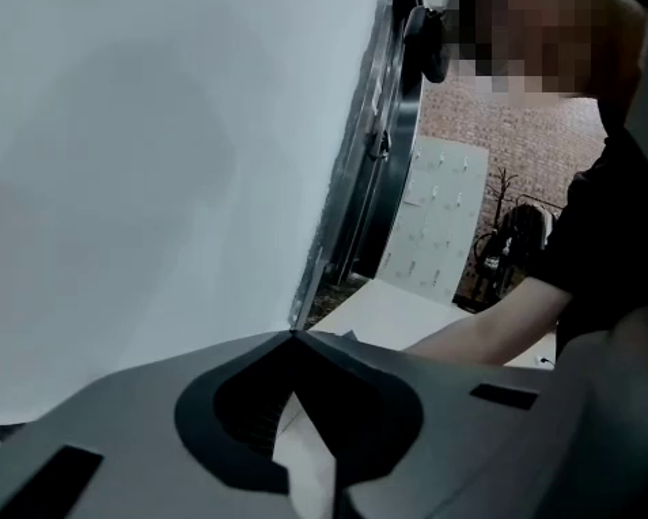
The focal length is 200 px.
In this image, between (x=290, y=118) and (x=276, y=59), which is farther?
(x=290, y=118)

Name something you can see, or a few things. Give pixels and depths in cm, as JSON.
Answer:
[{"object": "wall", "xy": [133, 151], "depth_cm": 11.5}]

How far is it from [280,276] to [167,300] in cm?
24.8

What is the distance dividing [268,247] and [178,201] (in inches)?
7.69

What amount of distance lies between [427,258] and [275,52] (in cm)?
209.6

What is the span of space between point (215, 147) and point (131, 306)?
0.674 ft

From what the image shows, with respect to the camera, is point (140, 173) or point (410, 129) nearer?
point (140, 173)

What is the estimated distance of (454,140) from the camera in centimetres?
198.2

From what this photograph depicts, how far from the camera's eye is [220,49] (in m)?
0.130

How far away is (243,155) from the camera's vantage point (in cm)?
23.1

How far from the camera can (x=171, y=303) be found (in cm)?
21.9

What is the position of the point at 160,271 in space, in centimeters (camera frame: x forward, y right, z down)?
(18.9, -18.0, 2.0)

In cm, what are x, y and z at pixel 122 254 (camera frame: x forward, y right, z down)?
(14.3, -19.0, 0.5)

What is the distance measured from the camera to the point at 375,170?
1.301 metres

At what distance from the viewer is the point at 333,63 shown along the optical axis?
313 mm

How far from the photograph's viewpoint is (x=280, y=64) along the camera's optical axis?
0.208 metres

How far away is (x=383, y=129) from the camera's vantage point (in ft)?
3.905

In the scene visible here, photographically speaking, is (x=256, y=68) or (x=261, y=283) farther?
(x=261, y=283)
